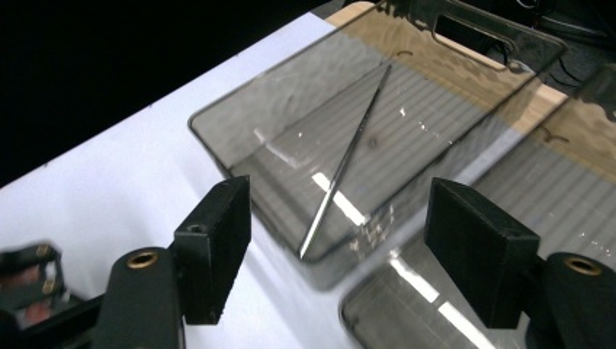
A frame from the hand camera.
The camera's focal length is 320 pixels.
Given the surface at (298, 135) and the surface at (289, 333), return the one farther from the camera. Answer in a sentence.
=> Of the surface at (298, 135) and the surface at (289, 333), the one farther from the camera is the surface at (298, 135).
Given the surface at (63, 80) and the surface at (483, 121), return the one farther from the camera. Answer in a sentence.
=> Of the surface at (63, 80) and the surface at (483, 121), the one farther from the camera is the surface at (63, 80).
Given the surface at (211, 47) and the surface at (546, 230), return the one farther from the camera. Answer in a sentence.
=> Of the surface at (211, 47) and the surface at (546, 230), the one farther from the camera is the surface at (211, 47).
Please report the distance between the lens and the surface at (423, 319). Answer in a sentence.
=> From the look of it, the surface at (423, 319) is 21.6 cm from the camera.
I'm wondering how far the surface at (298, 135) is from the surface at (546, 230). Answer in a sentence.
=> The surface at (546, 230) and the surface at (298, 135) sit about 22.2 cm from each other.
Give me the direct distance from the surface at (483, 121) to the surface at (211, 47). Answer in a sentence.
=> The straight-line distance between the surface at (483, 121) and the surface at (211, 47) is 60.8 cm.
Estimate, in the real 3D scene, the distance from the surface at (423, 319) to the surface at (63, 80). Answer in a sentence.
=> Going straight from the surface at (423, 319) to the surface at (63, 80) covers 60.5 cm.
